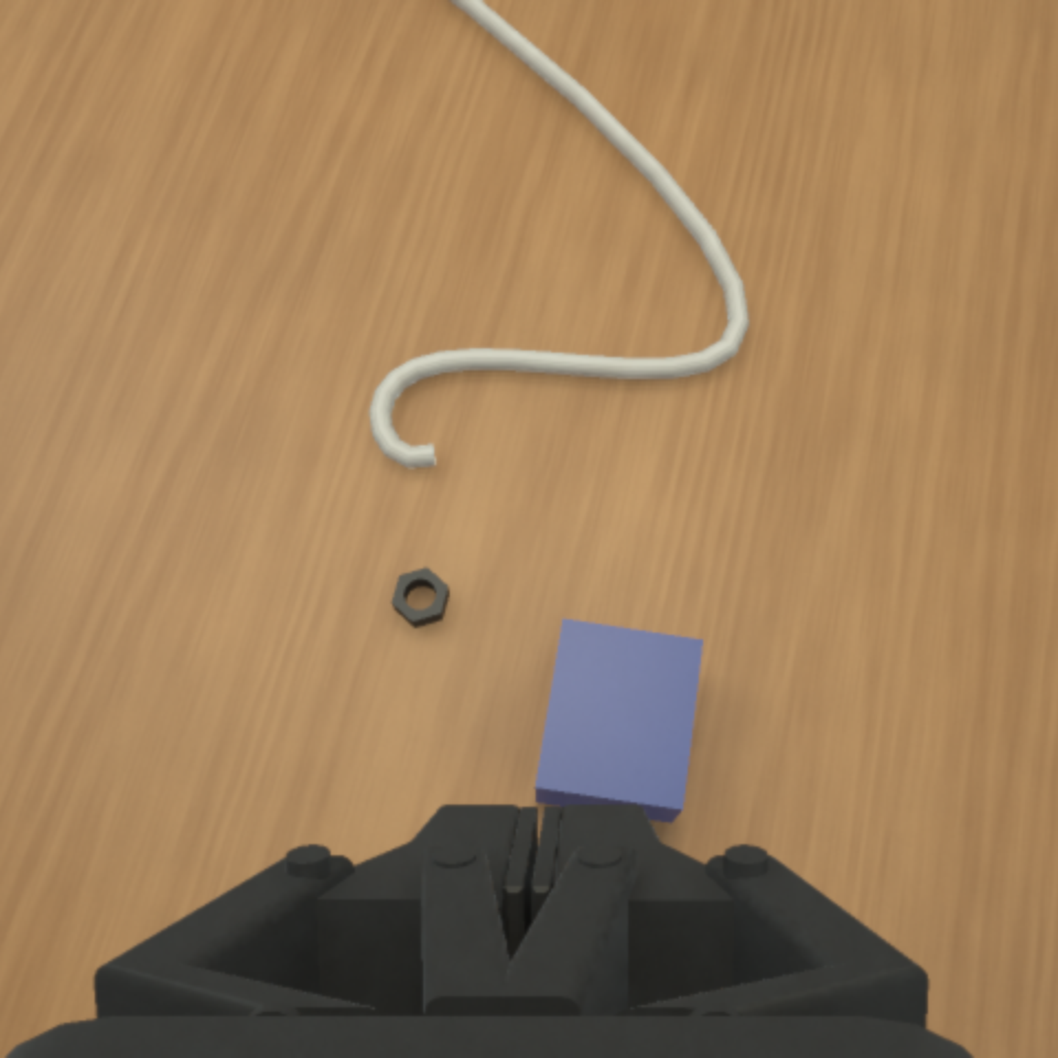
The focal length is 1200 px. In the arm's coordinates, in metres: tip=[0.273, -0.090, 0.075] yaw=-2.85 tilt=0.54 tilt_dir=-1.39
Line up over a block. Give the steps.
Block: pixel (620, 719)
Spot straight below the gripper: (542, 928)
Gap right in the picture: about 0.017 m
Gap up in the picture: about 0.045 m
Picture right, in the arm's axes = (cos(yaw), sin(yaw)) = (cos(-2.85), sin(-2.85)) = (-0.958, -0.287)
Picture up, in the arm's axes = (-sin(yaw), cos(yaw)) = (0.287, -0.958)
Move = gap right * picture right + gap up * picture up = 0.017 * (-0.958, -0.287) + 0.045 * (0.287, -0.958) = (-0.003, -0.048) m
Goal = tip + move = (0.273, -0.090) + (-0.003, -0.048) = (0.270, -0.138) m
Length of the move = sqrt((-0.003)^2 + (-0.048)^2) = 0.048 m
Lined up to begin with (within 0.02 m)? 0.048 >= 0.02, so no
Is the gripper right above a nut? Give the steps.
Nut: pixel (413, 583)
Spot straight below the gripper: (542, 928)
Gap right in the picture: about -0.034 m
Gap up in the picture: about 0.083 m
Picture right, in the arm's axes = (cos(yaw), sin(yaw)) = (cos(-2.85), sin(-2.85)) = (-0.958, -0.287)
Picture up, in the arm's axes = (-sin(yaw), cos(yaw)) = (0.287, -0.958)
Move = gap right * picture right + gap up * picture up = -0.034 * (-0.958, -0.287) + 0.083 * (0.287, -0.958) = (0.056, -0.070) m
Goal = tip + move = (0.273, -0.090) + (0.056, -0.070) = (0.329, -0.160) m
Length of the move = sqrt(0.056^2 + (-0.070)^2) = 0.090 m
Lined up (within 0.02 m)? 0.090 >= 0.02, so no
